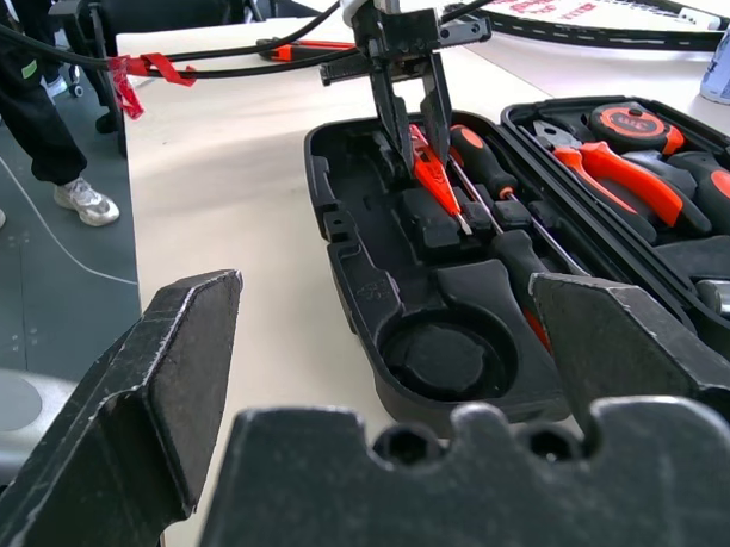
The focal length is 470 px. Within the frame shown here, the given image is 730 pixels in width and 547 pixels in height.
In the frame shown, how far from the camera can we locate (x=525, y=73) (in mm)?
468

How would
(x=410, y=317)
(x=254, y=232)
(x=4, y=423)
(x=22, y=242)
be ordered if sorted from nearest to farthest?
(x=410, y=317), (x=254, y=232), (x=4, y=423), (x=22, y=242)

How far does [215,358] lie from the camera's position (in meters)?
0.081

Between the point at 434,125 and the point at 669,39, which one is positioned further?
the point at 669,39

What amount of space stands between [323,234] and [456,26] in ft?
0.465

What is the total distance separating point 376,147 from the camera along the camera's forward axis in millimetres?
315

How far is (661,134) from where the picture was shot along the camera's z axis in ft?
1.042

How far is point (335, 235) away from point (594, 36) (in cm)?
43.1

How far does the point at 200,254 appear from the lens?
0.260 meters

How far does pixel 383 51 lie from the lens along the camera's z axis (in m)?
0.258

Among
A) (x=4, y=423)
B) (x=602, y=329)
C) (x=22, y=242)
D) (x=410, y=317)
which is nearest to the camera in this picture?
(x=602, y=329)

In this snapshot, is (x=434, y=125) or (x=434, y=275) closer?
(x=434, y=275)

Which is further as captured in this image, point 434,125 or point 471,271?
point 434,125

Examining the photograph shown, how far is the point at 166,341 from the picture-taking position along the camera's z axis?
2.56 inches

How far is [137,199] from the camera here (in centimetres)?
30.5

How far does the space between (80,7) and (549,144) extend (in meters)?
1.508

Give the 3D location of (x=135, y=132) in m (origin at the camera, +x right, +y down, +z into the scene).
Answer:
(-0.185, -0.114, 0.375)

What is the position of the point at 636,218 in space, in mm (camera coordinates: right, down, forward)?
(146, -29, 253)

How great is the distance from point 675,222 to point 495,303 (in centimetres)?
13.1

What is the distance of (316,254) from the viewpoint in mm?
256

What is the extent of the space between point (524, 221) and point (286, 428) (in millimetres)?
226

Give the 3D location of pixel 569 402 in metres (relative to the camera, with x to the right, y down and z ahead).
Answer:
(0.038, 0.024, 0.088)

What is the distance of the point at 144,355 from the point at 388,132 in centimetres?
25.5
